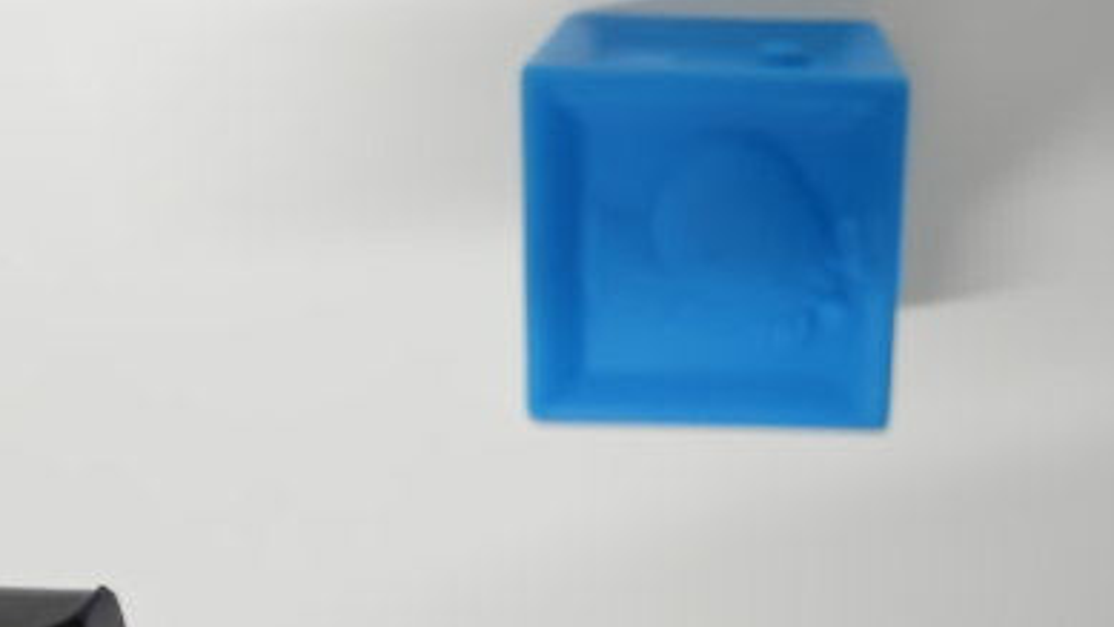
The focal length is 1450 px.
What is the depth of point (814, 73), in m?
0.197
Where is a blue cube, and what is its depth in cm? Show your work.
Position in the image: (714, 161)
Edge pixels: (525, 214), (900, 224)
Size in the image = √((900 − 525)² + (224 − 214)²) = 375 px
True size ≈ 5.2 cm
Distance = focal length × true size / size in the image = 1450 × 5.2 / 375 = 20.1 cm
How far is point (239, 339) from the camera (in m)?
0.260
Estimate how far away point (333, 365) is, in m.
0.261
